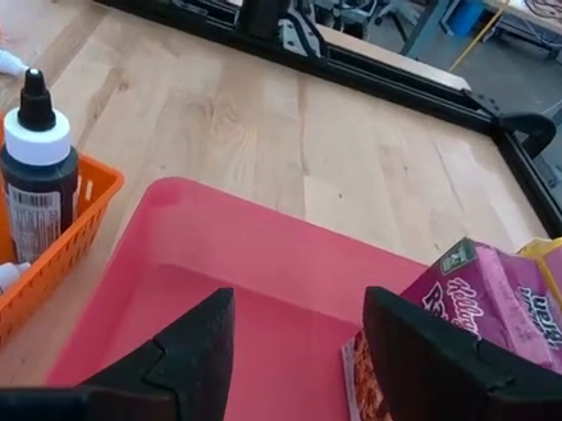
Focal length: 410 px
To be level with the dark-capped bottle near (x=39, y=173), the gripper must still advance 9.2 cm.
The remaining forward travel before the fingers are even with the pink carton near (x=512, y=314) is 4.9 cm.
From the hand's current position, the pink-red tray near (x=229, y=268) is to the left.
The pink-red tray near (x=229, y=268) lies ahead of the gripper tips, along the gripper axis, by 15.7 cm.
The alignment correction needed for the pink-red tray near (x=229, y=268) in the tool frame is 3.1 cm to the left and 6.5 cm down.
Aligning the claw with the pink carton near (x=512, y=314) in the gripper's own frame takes 9.3 cm to the right and 3.4 cm down.
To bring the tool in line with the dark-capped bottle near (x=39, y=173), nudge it left.
